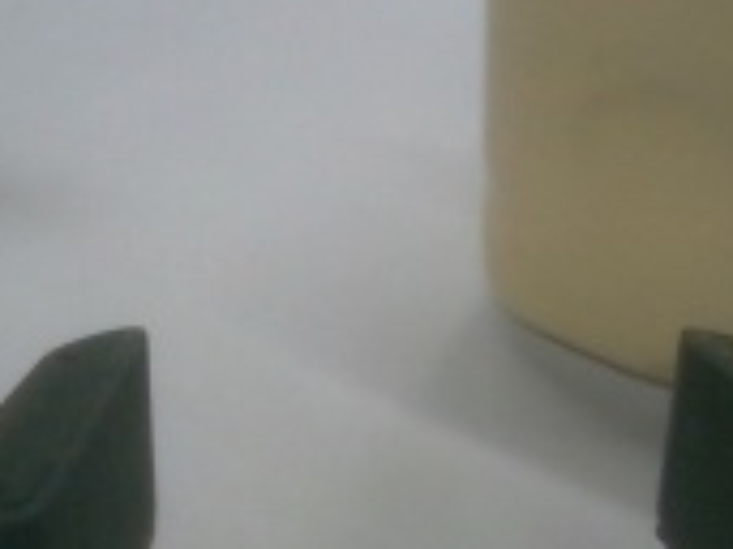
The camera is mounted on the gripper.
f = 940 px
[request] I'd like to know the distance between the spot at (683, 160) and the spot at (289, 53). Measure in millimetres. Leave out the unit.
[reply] 191
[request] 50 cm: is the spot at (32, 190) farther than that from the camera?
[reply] no
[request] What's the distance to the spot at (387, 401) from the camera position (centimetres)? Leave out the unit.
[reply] 21.4
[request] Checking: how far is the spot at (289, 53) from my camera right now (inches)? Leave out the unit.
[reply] 12.9
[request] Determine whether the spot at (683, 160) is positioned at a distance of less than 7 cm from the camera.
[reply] no
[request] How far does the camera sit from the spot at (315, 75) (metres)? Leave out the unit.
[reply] 0.317
